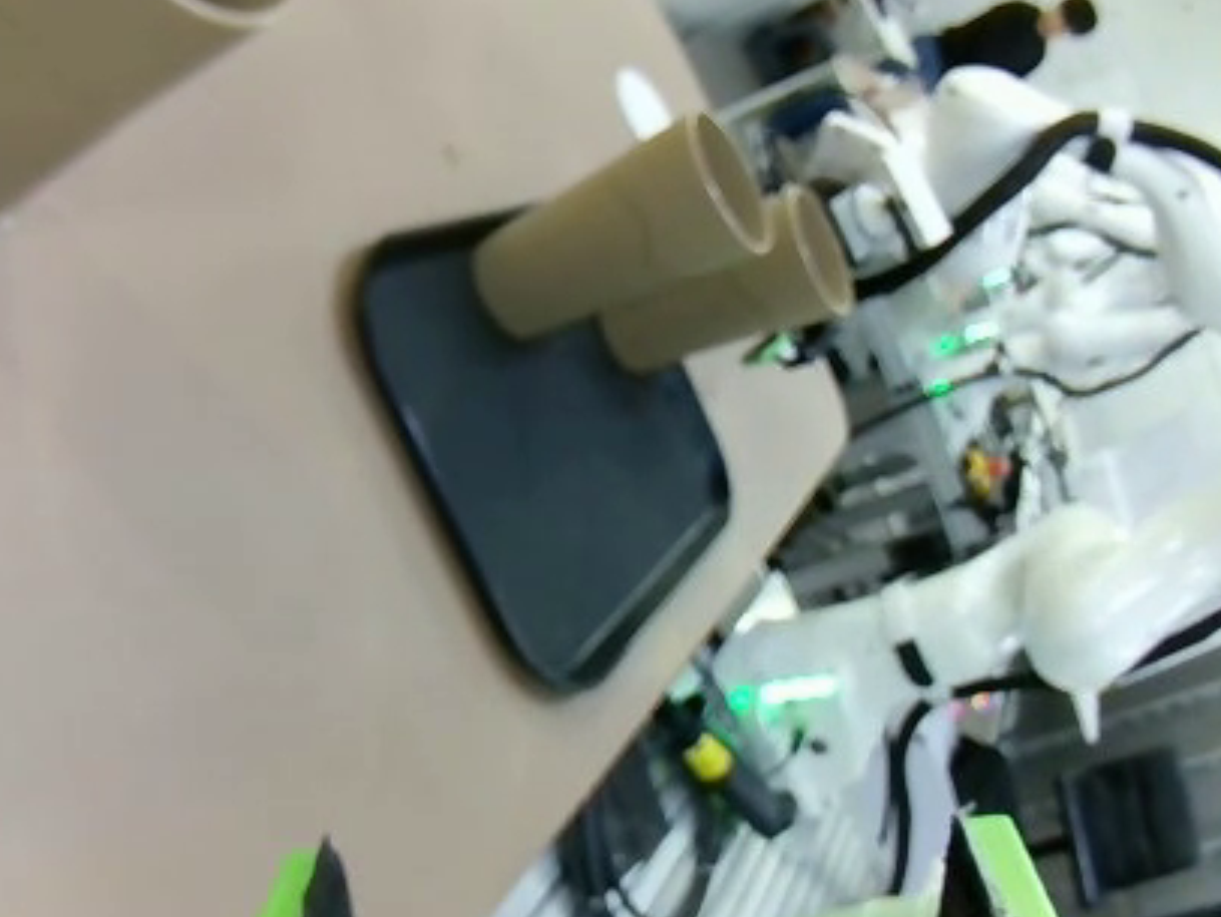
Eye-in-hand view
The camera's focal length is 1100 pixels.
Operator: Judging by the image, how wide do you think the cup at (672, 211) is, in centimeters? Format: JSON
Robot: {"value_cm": 6.9}
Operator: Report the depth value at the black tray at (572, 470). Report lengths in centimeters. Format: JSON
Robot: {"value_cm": 65.9}
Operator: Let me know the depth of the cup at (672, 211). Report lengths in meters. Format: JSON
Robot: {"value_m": 0.553}
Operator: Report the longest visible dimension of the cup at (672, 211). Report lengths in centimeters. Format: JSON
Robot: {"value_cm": 16.9}
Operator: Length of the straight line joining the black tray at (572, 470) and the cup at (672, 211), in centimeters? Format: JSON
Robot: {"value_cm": 17.7}
